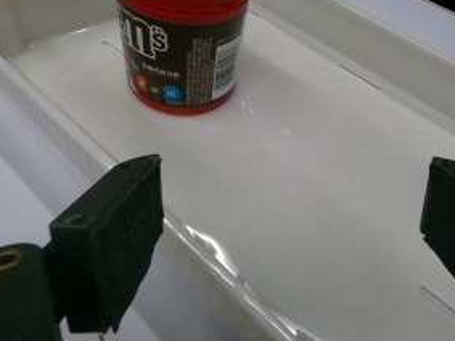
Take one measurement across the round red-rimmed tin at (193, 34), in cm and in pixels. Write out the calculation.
Physical span ≈ 5.7 cm
Opposite edges: (122, 34), (240, 34)
Span in the image = 240 - 122 = 118 px
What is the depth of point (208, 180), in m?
0.174
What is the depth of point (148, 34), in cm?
16.2
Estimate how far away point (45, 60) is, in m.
0.213
